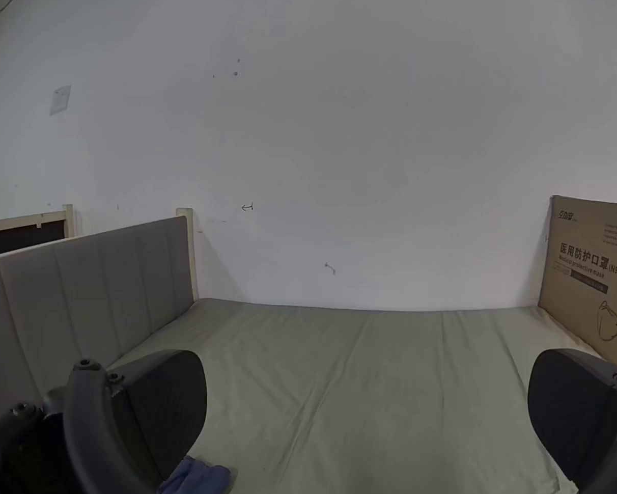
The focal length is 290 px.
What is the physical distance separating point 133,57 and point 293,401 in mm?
1604

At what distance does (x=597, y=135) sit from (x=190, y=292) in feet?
6.307

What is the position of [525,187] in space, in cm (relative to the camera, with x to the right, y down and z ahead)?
(84.7, -22.3, 90.3)

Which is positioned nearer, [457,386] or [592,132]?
[457,386]

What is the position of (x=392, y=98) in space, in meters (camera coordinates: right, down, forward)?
(0.294, -0.546, 0.935)

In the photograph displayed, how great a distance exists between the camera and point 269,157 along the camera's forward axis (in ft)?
3.511

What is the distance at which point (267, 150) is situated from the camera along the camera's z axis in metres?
1.066

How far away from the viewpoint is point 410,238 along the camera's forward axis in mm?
1035

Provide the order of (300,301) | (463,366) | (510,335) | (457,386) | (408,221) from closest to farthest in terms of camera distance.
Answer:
(457,386)
(463,366)
(510,335)
(408,221)
(300,301)

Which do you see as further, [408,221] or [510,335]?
[408,221]

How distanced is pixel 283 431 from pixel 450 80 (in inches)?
47.72

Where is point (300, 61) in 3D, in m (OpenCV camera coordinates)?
(-0.059, -0.706, 0.967)

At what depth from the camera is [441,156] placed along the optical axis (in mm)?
947

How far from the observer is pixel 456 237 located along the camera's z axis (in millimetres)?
1002

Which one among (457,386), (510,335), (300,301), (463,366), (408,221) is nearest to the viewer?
(457,386)

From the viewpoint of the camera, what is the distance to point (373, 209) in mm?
1038

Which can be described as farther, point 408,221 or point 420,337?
point 408,221

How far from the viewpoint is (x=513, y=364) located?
2.109ft

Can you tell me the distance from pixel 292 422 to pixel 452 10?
4.823 feet

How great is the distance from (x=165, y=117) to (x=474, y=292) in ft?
4.986

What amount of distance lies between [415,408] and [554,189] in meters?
1.024

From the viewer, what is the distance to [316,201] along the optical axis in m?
1.072

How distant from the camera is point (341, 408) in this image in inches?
23.11
